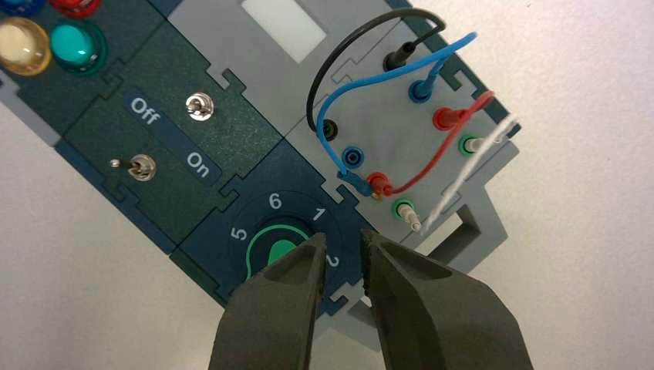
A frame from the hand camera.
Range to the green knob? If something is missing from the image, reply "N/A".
19.1 cm

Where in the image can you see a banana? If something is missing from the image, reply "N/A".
N/A

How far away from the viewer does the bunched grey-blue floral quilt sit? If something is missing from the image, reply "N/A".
N/A

